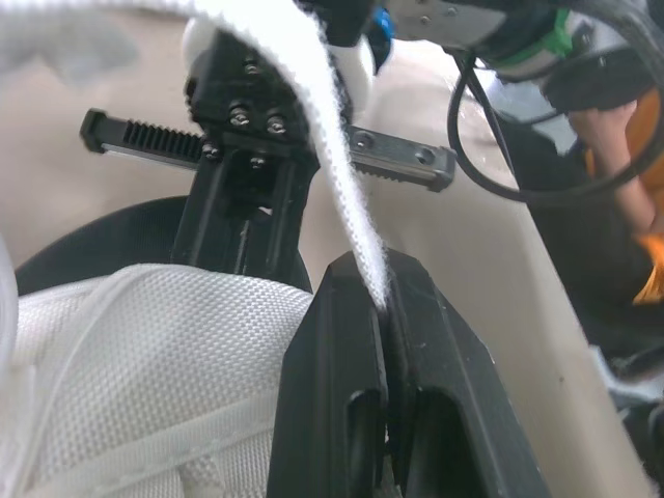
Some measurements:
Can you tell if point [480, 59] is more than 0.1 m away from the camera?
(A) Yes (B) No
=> A
